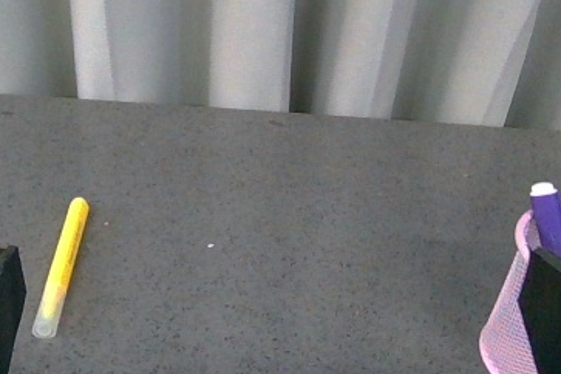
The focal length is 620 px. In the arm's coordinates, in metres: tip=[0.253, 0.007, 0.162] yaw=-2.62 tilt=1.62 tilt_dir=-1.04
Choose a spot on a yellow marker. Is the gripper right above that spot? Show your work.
Yellow marker: at (47, 320)
Going straight down, the gripper lands: below the picture
Gap right in the picture ≈ -0.110 m
Gap up in the picture ≈ 0.225 m
Picture right, in the arm's axes = (cos(yaw), sin(yaw)) = (cos(-2.62), sin(-2.62)) = (-0.867, -0.498)
Picture up, in the arm's axes = (-sin(yaw), cos(yaw)) = (0.498, -0.867)
Move = gap right × picture right + gap up × picture up = -0.110 × (-0.867, -0.498) + 0.225 × (0.498, -0.867) = (0.207, -0.140) m
New position = tip + move = (0.253, 0.007) + (0.207, -0.140) = (0.460, -0.133) m
Length of the move = √(0.207² + (-0.140)²) = 0.250 m
Lined up (within 0.02 m)? 0.250 ≥ 0.02, so no
